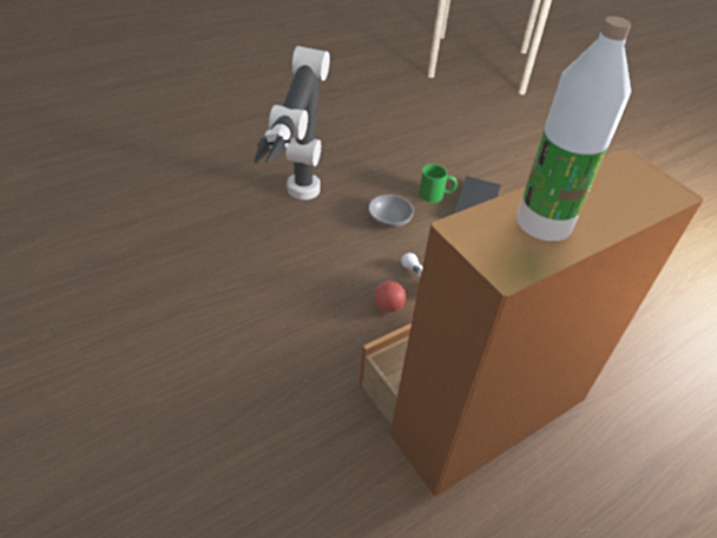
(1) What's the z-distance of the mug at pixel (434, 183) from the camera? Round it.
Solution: 6ft
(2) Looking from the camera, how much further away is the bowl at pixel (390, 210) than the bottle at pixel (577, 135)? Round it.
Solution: 4ft
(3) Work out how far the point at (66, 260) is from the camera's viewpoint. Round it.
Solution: 5ft
